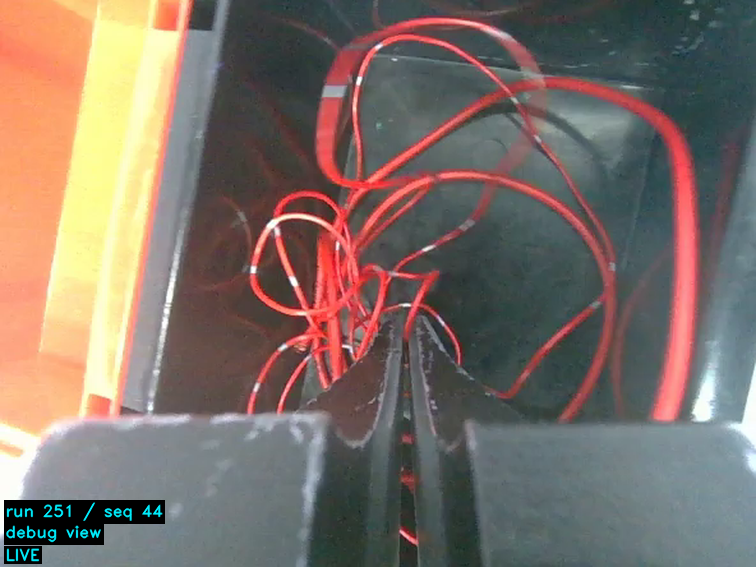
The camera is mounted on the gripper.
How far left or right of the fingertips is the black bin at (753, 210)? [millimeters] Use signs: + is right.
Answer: 63
